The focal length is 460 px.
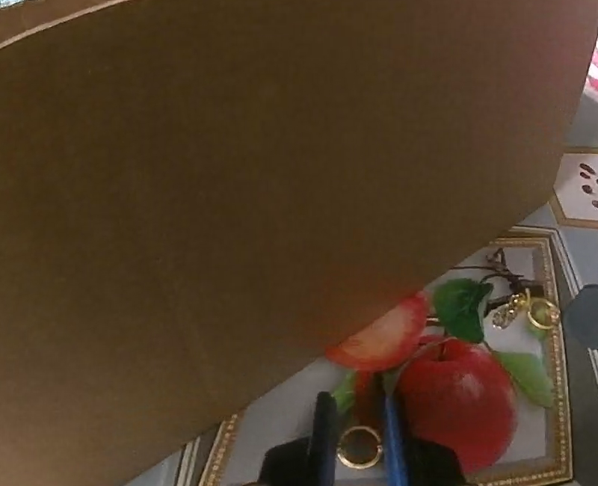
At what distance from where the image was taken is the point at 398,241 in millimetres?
123

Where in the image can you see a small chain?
(529, 312)

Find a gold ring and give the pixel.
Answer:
[359,446]

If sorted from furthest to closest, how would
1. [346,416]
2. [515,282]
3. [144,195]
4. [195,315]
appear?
[515,282]
[346,416]
[195,315]
[144,195]

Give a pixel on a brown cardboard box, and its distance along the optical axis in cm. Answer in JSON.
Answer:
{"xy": [144, 217], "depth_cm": 7.1}

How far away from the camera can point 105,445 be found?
9.3 centimetres

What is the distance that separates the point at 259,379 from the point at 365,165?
63 mm

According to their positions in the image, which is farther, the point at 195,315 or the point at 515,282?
the point at 515,282

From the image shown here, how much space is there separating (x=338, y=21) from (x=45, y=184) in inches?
2.05

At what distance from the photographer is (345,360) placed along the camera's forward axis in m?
0.133

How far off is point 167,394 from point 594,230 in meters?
0.181

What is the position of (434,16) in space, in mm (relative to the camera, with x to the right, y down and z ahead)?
(26, -47, 82)

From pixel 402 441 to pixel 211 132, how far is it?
0.073 m

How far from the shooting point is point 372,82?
0.084 metres

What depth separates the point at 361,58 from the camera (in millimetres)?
79

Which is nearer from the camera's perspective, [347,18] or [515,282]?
[347,18]

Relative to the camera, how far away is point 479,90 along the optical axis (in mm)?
107

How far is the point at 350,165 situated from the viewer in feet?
0.309

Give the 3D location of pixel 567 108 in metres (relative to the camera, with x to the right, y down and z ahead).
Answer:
(0.099, -0.054, 0.147)

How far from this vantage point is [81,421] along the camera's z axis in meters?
0.084
